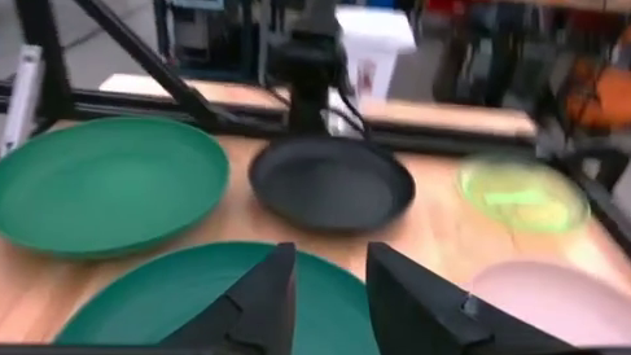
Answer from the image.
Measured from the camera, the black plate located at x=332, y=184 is 20.2 inches away.
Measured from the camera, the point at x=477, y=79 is 107.6 inches away.
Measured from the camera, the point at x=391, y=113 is 27.8 inches away.
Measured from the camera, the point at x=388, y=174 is 20.9 inches away.
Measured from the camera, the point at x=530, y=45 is 103.3 inches away.
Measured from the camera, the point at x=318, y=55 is 20.7 inches away.
